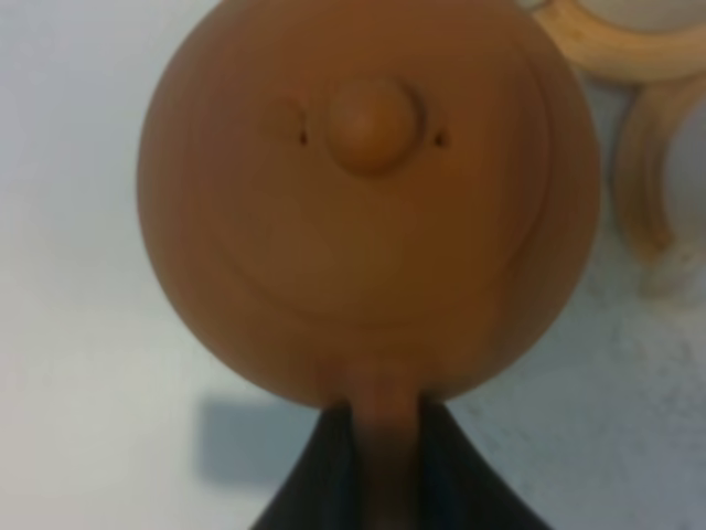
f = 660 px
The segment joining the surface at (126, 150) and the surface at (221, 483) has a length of 0.09 m.
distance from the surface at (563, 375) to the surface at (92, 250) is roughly 0.13 m
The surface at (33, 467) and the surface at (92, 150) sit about 0.08 m from each other.
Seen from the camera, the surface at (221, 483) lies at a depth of 0.17 m.
